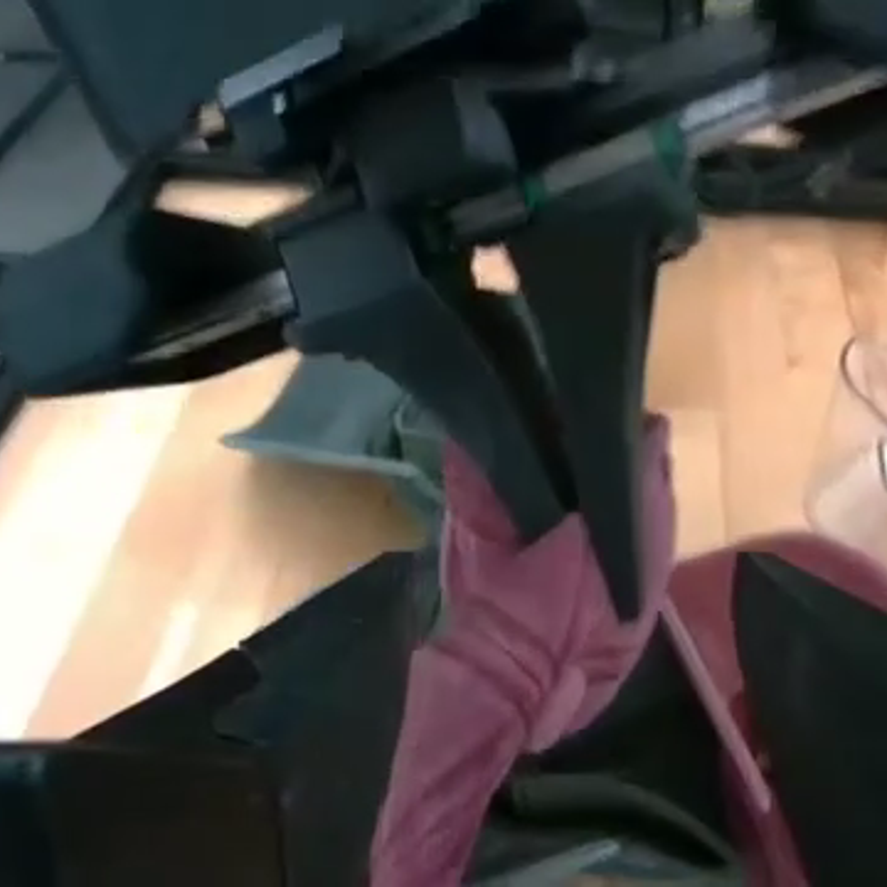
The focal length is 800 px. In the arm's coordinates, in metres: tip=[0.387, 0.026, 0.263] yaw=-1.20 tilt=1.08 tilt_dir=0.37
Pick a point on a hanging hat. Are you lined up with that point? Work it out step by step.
Hanging hat: at (538, 627)
Where the gripper would land if it went straight down: (562, 744)
Offset right in the image ≈ -0.004 m
Offset up in the image ≈ 0.017 m
Image right, in the arm's axes = (cos(yaw), sin(yaw)) = (cos(-1.20), sin(-1.20)) = (0.362, -0.932)
Image up, in the arm's axes = (-sin(yaw), cos(yaw)) = (0.932, 0.362)
Move = offset right × image right + offset up × image up = -0.004 × (0.362, -0.932) + 0.017 × (0.932, 0.362) = (0.014, 0.010) m
Goal = tip + move = (0.387, 0.026) + (0.014, 0.010) = (0.401, 0.036) m
Distance to move = √(0.014² + 0.010²) = 0.017 m
Lined up (within 0.02 m)? 0.017 < 0.02, so yes
